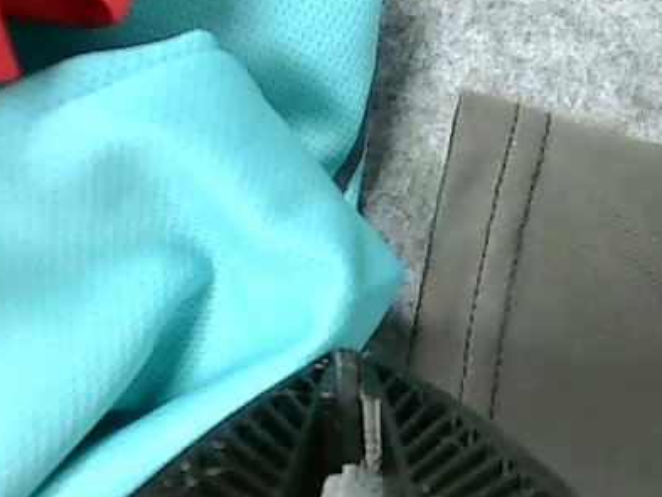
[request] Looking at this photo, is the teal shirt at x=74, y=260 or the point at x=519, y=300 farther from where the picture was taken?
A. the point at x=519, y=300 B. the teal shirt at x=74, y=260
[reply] A. the point at x=519, y=300
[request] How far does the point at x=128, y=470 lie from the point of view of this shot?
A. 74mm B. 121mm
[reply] B. 121mm
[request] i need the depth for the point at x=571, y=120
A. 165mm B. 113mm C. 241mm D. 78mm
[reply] A. 165mm
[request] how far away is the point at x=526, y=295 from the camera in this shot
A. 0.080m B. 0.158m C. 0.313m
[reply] B. 0.158m
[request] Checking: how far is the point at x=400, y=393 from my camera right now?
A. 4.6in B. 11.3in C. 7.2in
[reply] A. 4.6in
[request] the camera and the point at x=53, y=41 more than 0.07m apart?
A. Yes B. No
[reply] A. Yes
